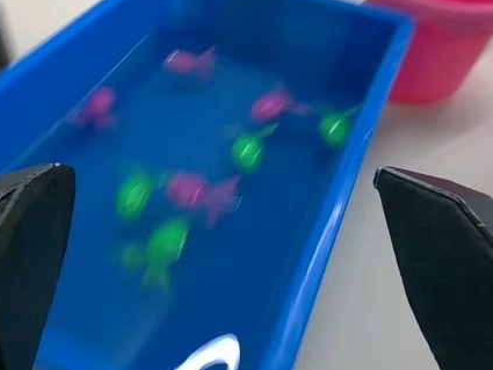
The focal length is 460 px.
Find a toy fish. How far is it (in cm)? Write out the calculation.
Pixel: (182, 63)
Opposite edges: (164, 64), (212, 64)
Span in the image = 212 − 164 = 48 px
True span ≈ 4.0 cm
Depth = focal length × true span ÷ span in the image = 460 × 4.0 ÷ 48 = 38.3 cm
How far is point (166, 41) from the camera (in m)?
0.373
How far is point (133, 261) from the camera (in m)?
0.244
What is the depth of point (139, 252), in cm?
24.9
